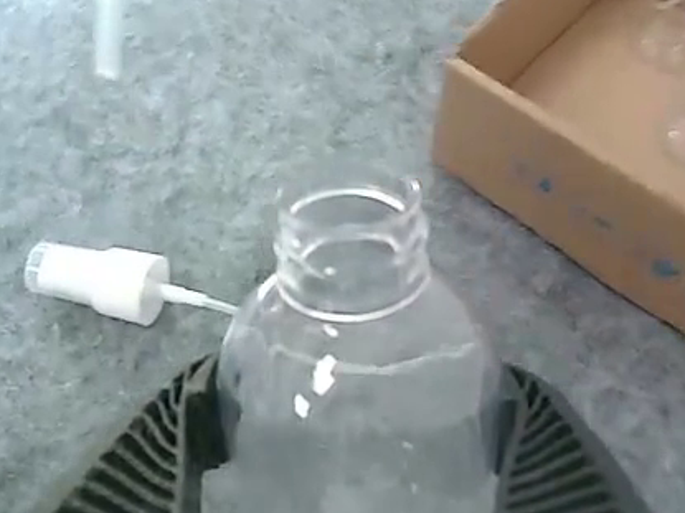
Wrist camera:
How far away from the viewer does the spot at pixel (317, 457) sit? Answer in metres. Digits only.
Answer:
0.114
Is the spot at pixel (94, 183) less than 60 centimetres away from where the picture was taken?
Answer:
Yes
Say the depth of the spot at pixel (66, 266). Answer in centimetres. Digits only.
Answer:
24.3
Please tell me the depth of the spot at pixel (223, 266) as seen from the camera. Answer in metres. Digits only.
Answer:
0.259
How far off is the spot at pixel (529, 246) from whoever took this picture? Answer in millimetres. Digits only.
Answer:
268
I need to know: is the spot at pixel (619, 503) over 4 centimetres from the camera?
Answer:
Yes
